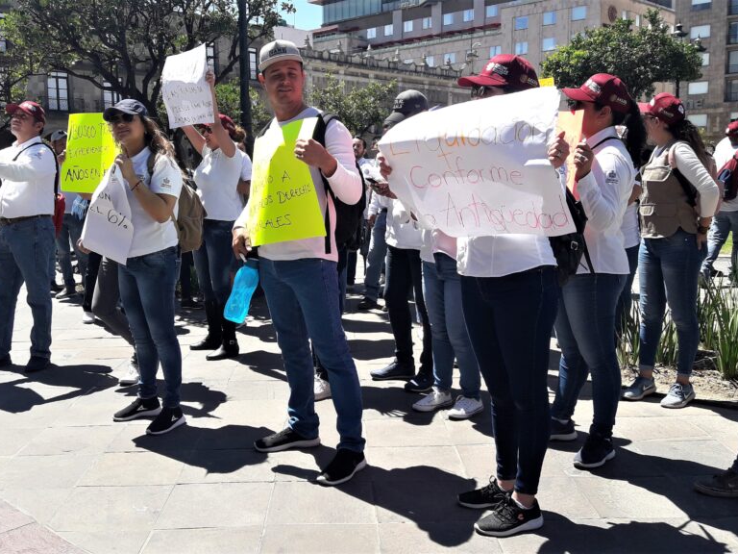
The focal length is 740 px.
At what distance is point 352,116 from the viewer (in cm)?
5033

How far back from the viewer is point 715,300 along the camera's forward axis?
18.8 feet

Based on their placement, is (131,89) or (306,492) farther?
(131,89)

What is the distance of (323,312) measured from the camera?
3.63 metres

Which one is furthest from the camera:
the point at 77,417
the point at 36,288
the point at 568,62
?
the point at 568,62

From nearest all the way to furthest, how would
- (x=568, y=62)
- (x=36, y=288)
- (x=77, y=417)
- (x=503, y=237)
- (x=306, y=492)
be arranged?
1. (x=503, y=237)
2. (x=306, y=492)
3. (x=77, y=417)
4. (x=36, y=288)
5. (x=568, y=62)

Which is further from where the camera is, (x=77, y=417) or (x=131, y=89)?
(x=131, y=89)

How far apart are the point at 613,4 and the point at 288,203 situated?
82.2 metres

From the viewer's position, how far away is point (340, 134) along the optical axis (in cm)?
351

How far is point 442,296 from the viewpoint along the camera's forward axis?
4.75 metres

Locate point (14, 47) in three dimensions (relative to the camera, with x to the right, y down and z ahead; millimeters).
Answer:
(-8397, -5435, 17350)

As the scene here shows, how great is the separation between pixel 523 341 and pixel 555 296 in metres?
0.25

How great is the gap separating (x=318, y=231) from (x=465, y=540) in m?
1.50

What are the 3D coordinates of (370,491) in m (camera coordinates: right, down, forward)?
(0.01, 1.02, 3.53)

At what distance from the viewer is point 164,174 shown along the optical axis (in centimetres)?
419

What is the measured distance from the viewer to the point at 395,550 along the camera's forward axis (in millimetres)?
2958

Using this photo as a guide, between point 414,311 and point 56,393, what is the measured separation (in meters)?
4.18

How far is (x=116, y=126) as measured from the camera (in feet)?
13.8

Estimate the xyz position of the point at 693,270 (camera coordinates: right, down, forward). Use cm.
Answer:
(204, -4, 474)

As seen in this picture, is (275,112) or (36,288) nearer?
(275,112)

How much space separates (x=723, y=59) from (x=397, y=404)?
77.0 metres

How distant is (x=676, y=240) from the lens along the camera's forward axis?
4712 millimetres

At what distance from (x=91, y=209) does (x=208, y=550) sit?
88.1 inches
